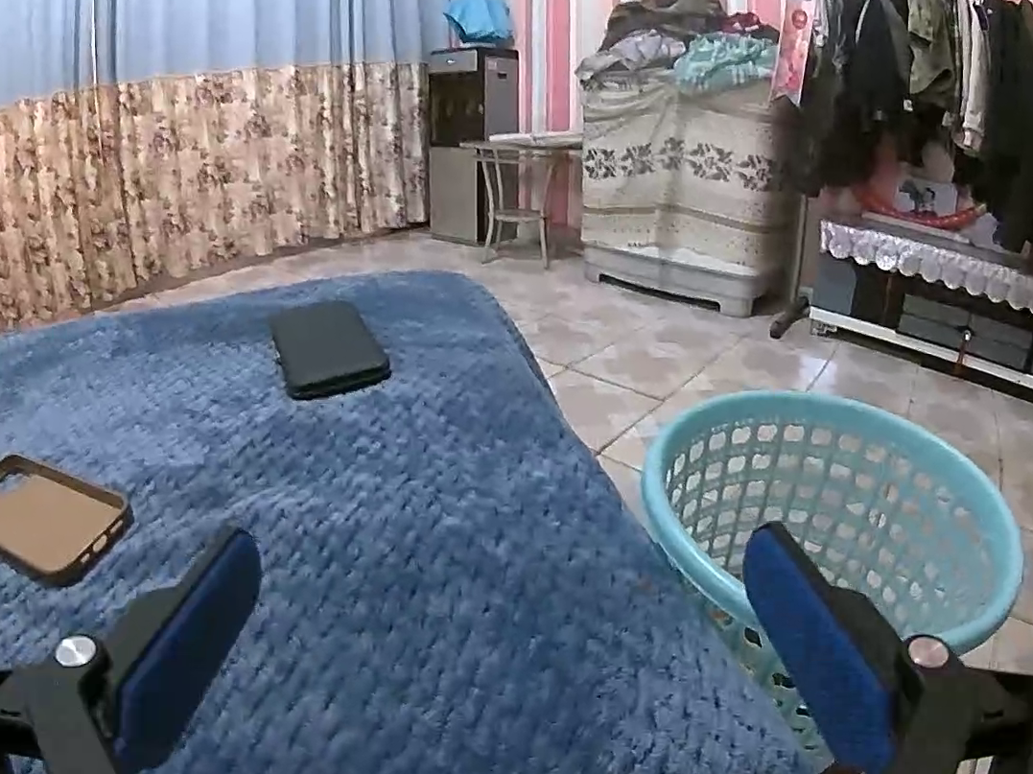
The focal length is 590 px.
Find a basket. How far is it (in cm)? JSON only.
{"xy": [893, 514], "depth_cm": 36.8}
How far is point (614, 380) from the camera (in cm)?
158.8
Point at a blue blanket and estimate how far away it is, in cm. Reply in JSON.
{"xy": [473, 735], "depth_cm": 18.9}
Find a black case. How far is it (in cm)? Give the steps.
Position in the image: (329, 354)
Edges: (279, 361), (373, 336)
Size in pixels = sqrt((373 - 279)^2 + (361 - 336)^2) = 97 px
Physical size: about 8.1 cm
Distance from the camera = focal length * physical size / size in pixels = 590 * 8.1 / 97 = 49.3 cm
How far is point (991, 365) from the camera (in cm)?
145.5
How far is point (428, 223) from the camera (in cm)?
336.4
